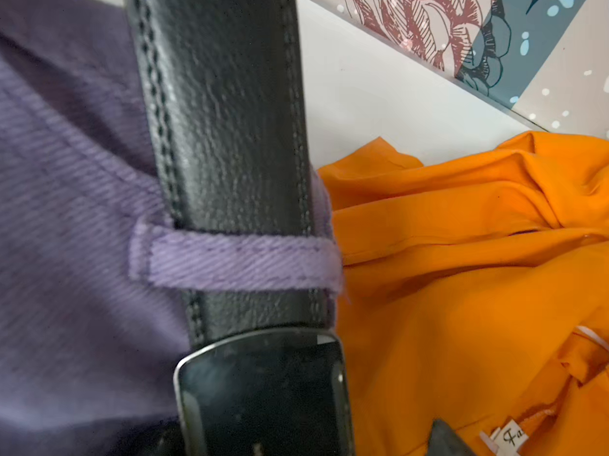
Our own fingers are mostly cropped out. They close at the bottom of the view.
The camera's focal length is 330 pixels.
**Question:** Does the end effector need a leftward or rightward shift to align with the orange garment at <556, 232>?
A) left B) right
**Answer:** B

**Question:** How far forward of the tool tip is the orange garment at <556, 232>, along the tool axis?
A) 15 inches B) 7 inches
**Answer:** B

